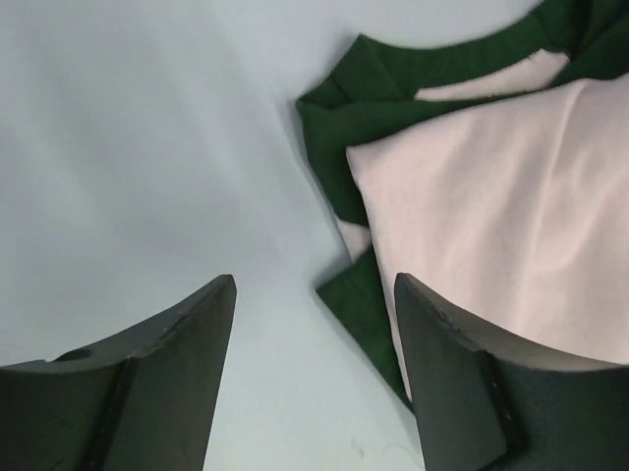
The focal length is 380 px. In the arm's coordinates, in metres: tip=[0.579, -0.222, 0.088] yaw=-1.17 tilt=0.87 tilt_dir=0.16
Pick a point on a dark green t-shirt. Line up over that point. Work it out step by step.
Dark green t-shirt: at (373, 108)
Where the gripper would land: (280, 259)
Gap right in the picture ≈ 0.056 m
Gap up in the picture ≈ 0.086 m
Picture right, in the arm's axes = (cos(yaw), sin(yaw)) = (cos(-1.17), sin(-1.17)) = (0.390, -0.921)
Picture up, in the arm's axes = (-sin(yaw), cos(yaw)) = (0.921, 0.390)
Move = gap right × picture right + gap up × picture up = 0.056 × (0.390, -0.921) + 0.086 × (0.921, 0.390) = (0.101, -0.018) m
Goal = tip + move = (0.579, -0.222) + (0.101, -0.018) = (0.680, -0.240) m
Distance to move = √(0.101² + (-0.018)²) = 0.103 m
Lined up before moving (within 0.02 m)? 0.103 ≥ 0.02, so no
